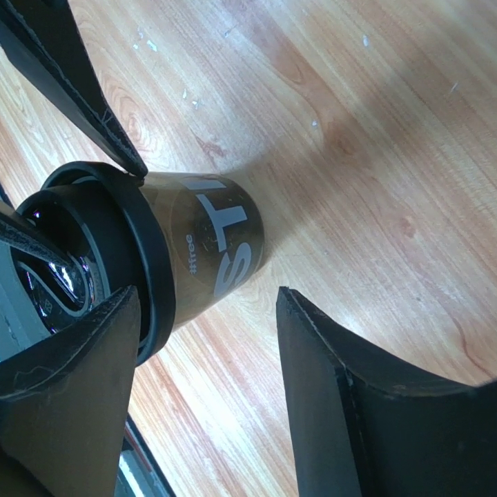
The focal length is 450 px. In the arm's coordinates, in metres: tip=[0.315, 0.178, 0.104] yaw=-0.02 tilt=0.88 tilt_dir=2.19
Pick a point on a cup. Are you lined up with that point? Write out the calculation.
Cup: at (207, 248)
Where the gripper would land if it went straight down: (316, 248)
Error right in the picture ≈ -0.024 m
Error up in the picture ≈ 0.009 m
Picture right, in the arm's axes = (cos(yaw), sin(yaw)) = (cos(-0.02), sin(-0.02)) = (1.000, -0.020)
Picture up, in the arm's axes = (-sin(yaw), cos(yaw)) = (0.020, 1.000)
Move = error right × picture right + error up × picture up = -0.024 × (1.000, -0.020) + 0.009 × (0.020, 1.000) = (-0.024, 0.009) m
New position = tip + move = (0.315, 0.178) + (-0.024, 0.009) = (0.291, 0.187) m
Distance to move = √((-0.024)² + 0.009²) = 0.026 m
Lined up (within 0.02 m)? 0.026 ≥ 0.02, so no
